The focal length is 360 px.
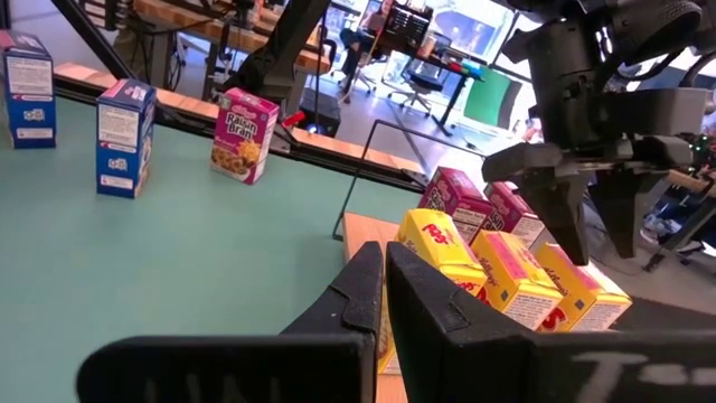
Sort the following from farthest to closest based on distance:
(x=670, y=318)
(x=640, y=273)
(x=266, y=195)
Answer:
(x=640, y=273)
(x=670, y=318)
(x=266, y=195)

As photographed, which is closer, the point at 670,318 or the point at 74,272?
the point at 74,272

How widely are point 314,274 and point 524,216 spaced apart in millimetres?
245

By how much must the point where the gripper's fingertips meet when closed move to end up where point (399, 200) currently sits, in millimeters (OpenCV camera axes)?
(70, -16, 567)

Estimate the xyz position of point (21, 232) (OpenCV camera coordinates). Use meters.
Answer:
(-0.323, 0.032, 0.348)

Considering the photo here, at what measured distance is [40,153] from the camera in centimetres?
45.1

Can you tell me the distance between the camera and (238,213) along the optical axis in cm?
48.9

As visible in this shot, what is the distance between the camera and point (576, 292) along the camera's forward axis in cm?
29.6

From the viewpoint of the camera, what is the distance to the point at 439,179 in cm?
41.7

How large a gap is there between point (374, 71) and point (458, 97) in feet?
3.408

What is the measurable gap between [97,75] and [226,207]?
0.441 meters

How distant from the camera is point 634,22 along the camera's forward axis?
10.74 inches

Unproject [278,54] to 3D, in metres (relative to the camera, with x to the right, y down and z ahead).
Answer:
(-0.117, -0.217, 0.543)

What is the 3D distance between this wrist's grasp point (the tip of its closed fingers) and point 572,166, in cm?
22.6

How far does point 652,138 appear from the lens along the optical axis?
0.306 m

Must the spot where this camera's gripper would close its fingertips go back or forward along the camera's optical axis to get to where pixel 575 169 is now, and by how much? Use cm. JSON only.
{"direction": "forward", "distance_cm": 16.3}

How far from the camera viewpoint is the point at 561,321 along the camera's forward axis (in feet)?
1.003

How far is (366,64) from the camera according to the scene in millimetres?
4009

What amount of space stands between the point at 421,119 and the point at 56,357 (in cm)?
433.9

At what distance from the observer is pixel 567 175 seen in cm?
27.1

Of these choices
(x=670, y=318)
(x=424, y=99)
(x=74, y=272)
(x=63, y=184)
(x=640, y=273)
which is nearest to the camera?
(x=74, y=272)

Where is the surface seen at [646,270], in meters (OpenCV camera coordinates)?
(2.459, 0.602, 3.049)

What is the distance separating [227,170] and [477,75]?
13.510 feet

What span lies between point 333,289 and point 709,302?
4.128m

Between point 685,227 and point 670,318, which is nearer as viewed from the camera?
point 670,318

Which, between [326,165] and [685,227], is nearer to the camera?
[326,165]

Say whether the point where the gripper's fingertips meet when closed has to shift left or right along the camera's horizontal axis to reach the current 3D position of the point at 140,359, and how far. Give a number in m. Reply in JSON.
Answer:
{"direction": "left", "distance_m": 0.031}
